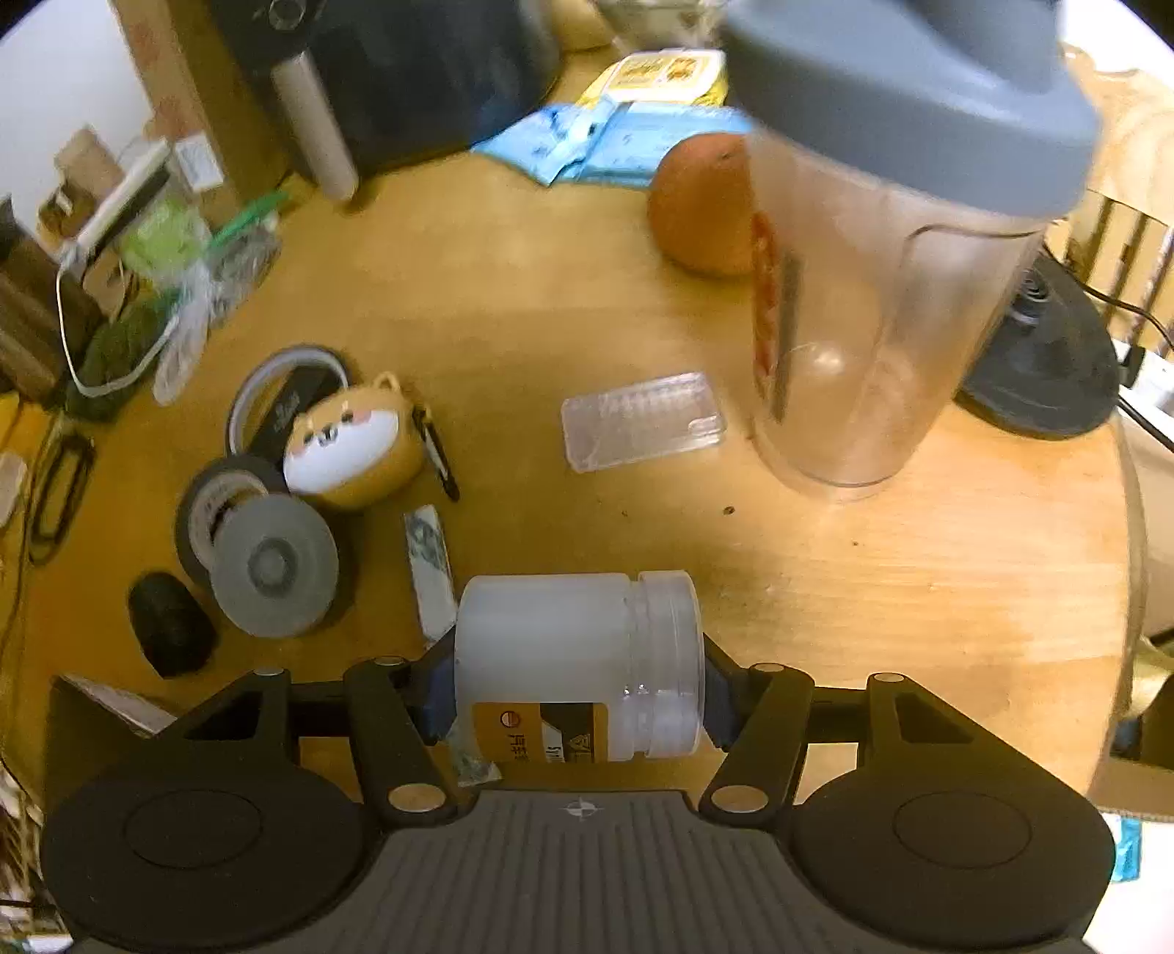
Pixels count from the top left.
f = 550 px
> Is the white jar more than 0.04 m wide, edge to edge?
Yes.
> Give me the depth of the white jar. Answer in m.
0.114 m.
